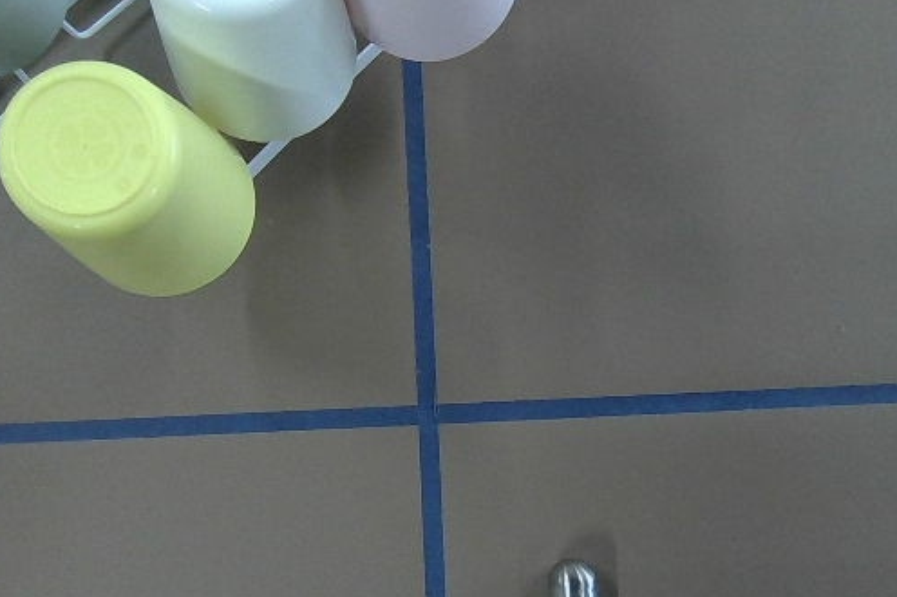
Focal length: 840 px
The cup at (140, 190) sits 26.2 centimetres from the camera.
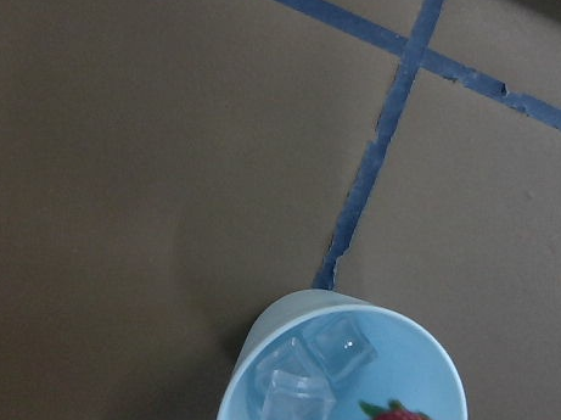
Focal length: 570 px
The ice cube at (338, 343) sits 24.1 centimetres from the camera.
